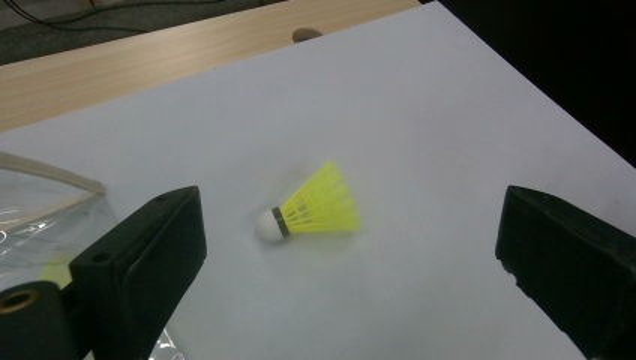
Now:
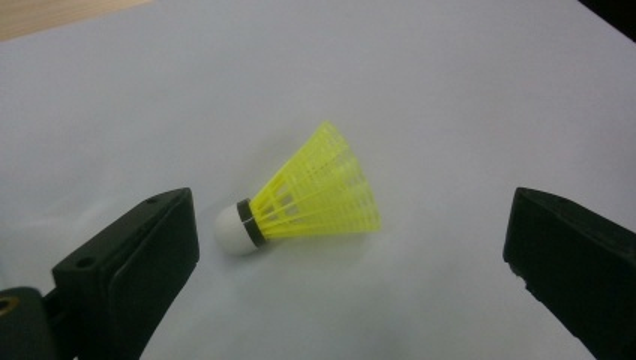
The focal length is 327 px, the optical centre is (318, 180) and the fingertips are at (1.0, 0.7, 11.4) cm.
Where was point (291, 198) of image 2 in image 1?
[306, 207]
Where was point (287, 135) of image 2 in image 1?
[303, 166]
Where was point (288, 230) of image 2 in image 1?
[302, 227]
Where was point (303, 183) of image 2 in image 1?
[314, 198]
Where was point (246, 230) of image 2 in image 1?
[278, 225]
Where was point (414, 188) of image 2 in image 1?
[388, 204]
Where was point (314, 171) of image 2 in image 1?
[321, 190]
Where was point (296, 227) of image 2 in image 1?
[307, 225]
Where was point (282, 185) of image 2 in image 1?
[301, 198]
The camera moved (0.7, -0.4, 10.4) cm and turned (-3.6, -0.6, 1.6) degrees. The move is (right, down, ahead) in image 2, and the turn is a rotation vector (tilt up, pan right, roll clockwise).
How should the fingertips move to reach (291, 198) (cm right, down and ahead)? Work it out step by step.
Same point in image 1: (306, 207)
Lens distortion: small
Without the rotation = (306, 207) rotated by (3.6, 0.6, -1.6) degrees = (310, 187)
Disparity in x = 310 - 291 = 19 px
Pixels from centre = 310 - 318 = -8 px
Depth = (focal length · move right - pixels from centre · move ahead) / disparity = (327 · 0.7 - (-8) · 10.4) / 19 = (228.9 - (-83.2)) / 19 = 312.1 / 19 = 16.4 cm
Right of the camera = (x - centre x) · depth / focal length = (291 - 318) · 16.4 / 327 = -1.4 cm
Down from the camera = (y - centre y) · depth / focal length = (198 - 180) · 16.4 / 327 = 0.9 cm
From the fingertips = (right, down, depth) - fingertips = (-1.4, 0.9, 16.4) - (1.0, 0.7, 11.4) = (-2.4, 0.2, 5.0) cm
Between the fingers? no
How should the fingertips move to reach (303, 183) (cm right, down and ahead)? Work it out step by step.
Same point in image 1: (314, 198)
Lens distortion: small
Without the rotation = (314, 198) rotated by (3.6, 0.6, -1.6) degrees = (318, 177)
Disparity in x = 318 - 303 = 15 px
Pixels from centre = 318 - 318 = 0 px
Depth = (focal length · move right - pixels from centre · move ahead) / disparity = (327 · 0.7 - 0 · 10.4) / 15 = (228.9 - 0) / 15 = 228.9 / 15 = 15.3 cm
Right of the camera = (x - centre x) · depth / focal length = (303 - 318) · 15.3 / 327 = -0.7 cm
Down from the camera = (y - centre y) · depth / focal length = (183 - 180) · 15.3 / 327 = 0.1 cm
From the fingertips = (right, down, depth) - fingertips = (-0.7, 0.1, 15.3) - (1.0, 0.7, 11.4) = (-1.7, -0.6, 3.9) cm
Between the fingers? no
